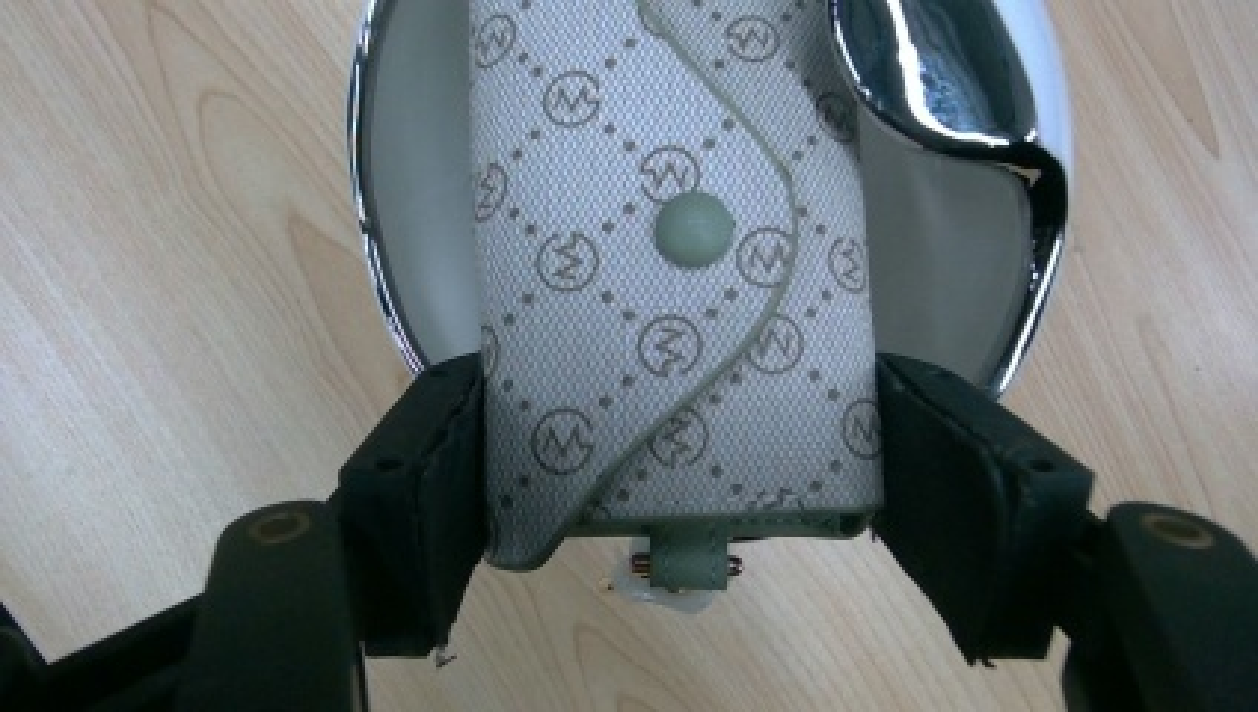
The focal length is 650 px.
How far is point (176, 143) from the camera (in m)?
0.186
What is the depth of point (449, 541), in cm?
7.5
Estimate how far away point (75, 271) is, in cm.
18.5
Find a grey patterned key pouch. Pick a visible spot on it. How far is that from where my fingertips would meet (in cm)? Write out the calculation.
Where the fingertips would meet: pixel (678, 393), depth ≈ 11.2 cm
Grey patterned key pouch: pixel (669, 206), depth ≈ 8.4 cm
Ahead = object depth − fingertip depth = 8.4 − 11.2 = -2.8 cm
Right of the fingertips ≈ -0.3 cm
Down from the fingertips ≈ -2.6 cm
Straight-line distance = √(ahead² + right² + down²) = √((-2.8)² + (-0.3)² + (-2.6)²) = 3.8 cm
